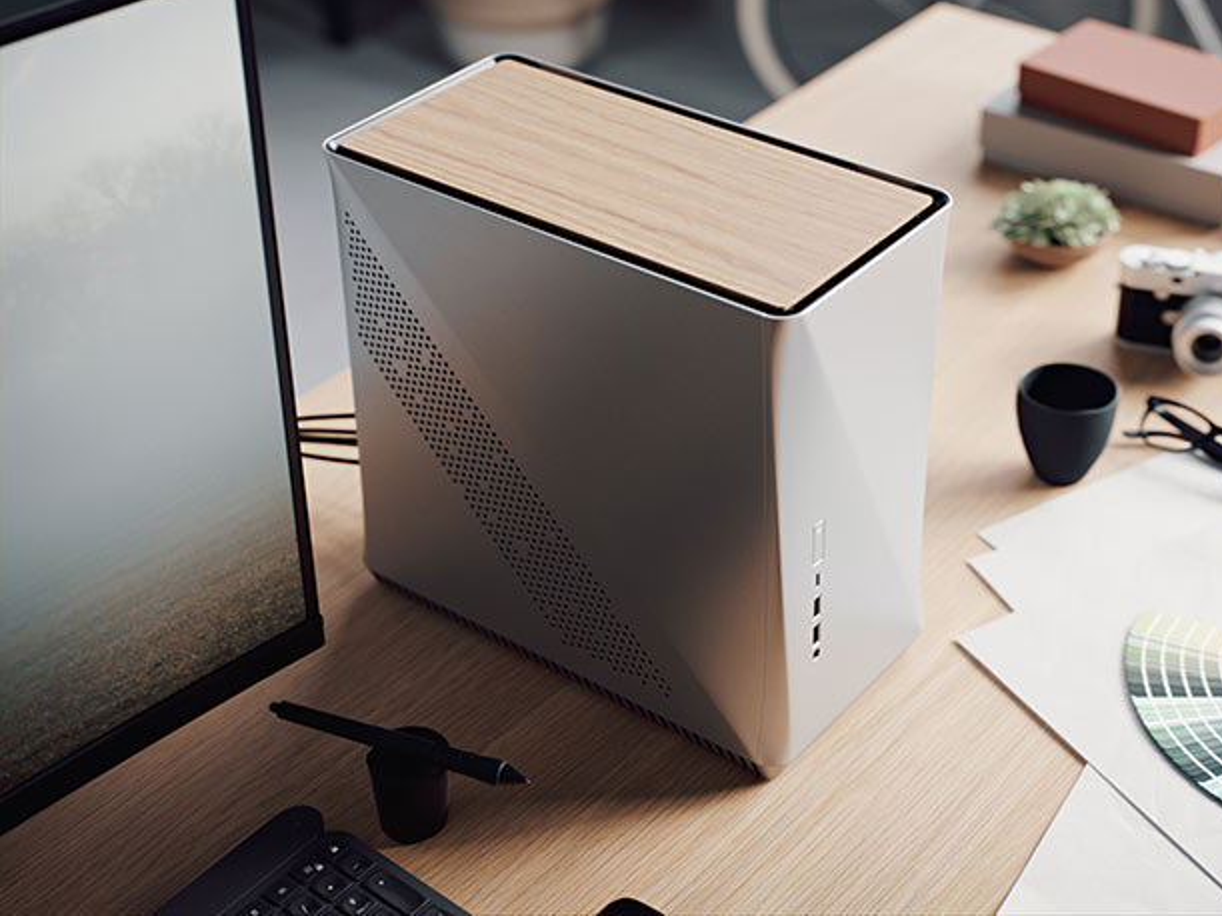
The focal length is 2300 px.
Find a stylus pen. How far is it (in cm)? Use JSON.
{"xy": [403, 745], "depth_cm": 129.1}
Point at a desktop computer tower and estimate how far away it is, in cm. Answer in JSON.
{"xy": [645, 393], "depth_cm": 126.6}
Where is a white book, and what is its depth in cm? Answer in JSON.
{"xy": [1139, 161], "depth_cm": 181.9}
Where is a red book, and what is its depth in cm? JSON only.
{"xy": [1143, 87], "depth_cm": 183.1}
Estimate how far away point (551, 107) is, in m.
1.383
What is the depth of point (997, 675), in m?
1.405
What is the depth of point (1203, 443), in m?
1.570
